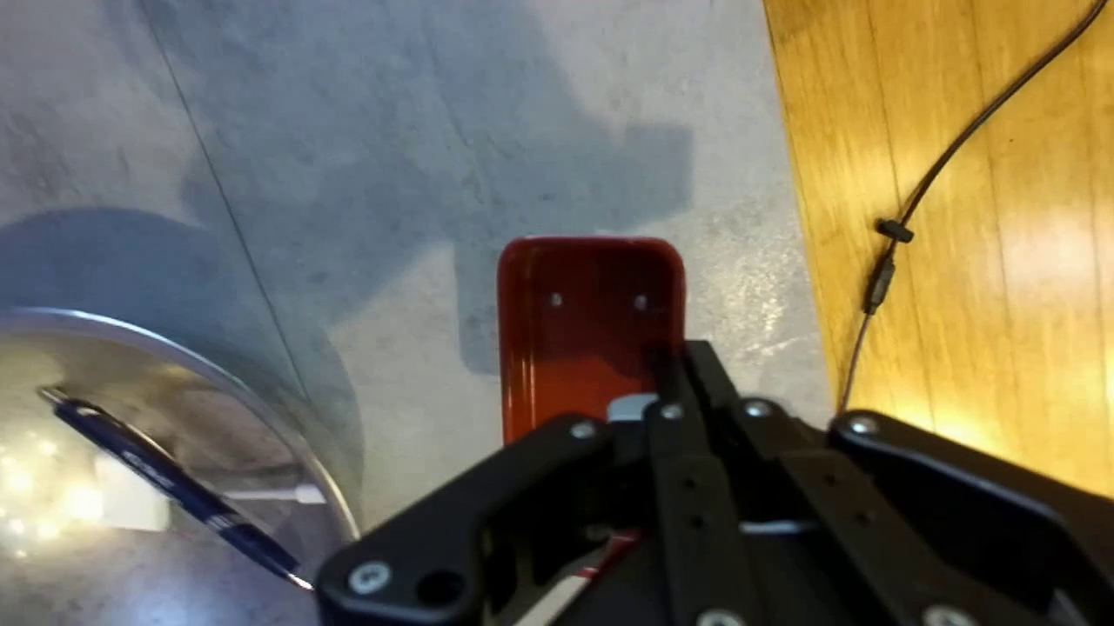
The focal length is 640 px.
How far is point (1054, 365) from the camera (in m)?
1.061
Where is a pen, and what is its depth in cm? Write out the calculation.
Position in the image: (173, 483)
Endpoints: (49, 387), (300, 572)
Size in pixels = √((300 − 49)² + (572 − 387)²) = 312 px
True size ≈ 12.6 cm
Depth = focal length × true size ÷ size in pixels = 640 × 12.6 ÷ 312 = 25.8 cm
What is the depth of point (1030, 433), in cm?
110.0
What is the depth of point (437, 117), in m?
0.249
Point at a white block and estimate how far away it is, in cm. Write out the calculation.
Position in the image: (130, 500)
Endpoints: (97, 482), (164, 531)
Size in pixels = √((164 − 97)² + (531 − 482)²) = 83 px
True size ≈ 3.6 cm
Depth = focal length × true size ÷ size in pixels = 640 × 3.6 ÷ 83 = 27.8 cm
